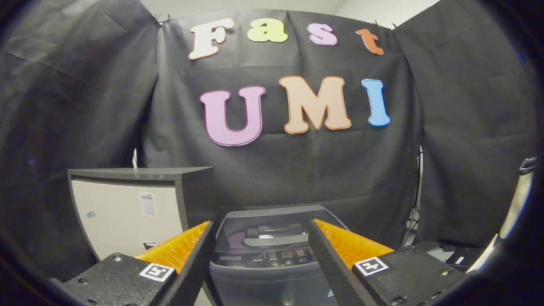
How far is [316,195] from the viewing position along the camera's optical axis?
82.7cm

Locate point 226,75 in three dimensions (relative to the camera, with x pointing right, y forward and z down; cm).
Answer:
(-21.8, 83.5, -42.9)

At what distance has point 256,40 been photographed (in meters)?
0.90

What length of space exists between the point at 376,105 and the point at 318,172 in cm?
54.4

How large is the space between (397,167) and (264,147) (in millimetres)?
746

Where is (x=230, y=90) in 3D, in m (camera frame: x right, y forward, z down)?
(-0.194, 0.831, -0.336)

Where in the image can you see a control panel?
(267, 256)

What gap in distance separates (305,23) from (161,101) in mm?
1035

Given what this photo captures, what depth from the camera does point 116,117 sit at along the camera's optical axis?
0.65 m

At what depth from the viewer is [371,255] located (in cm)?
8.3

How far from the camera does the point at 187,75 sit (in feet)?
2.73

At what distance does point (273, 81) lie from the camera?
0.85 meters

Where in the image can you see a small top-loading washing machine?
(273, 283)

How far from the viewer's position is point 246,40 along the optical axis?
0.88 m

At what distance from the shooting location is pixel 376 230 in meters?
0.85

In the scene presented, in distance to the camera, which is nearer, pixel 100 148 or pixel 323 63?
pixel 100 148

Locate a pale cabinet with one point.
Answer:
(131, 214)

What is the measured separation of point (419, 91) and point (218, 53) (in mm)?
1387

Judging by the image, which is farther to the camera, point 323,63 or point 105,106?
point 323,63
